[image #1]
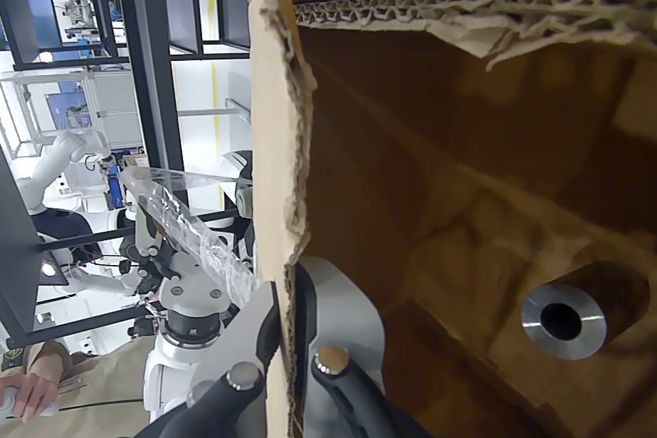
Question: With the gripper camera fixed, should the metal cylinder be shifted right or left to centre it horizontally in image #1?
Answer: left

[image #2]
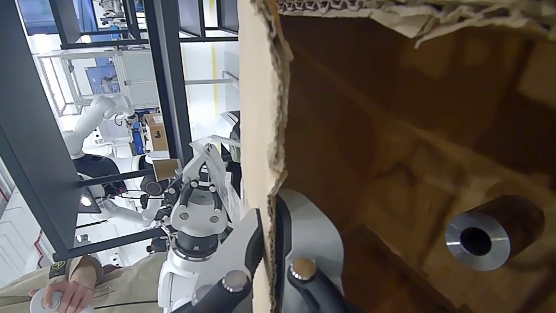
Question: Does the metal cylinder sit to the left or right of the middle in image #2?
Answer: right

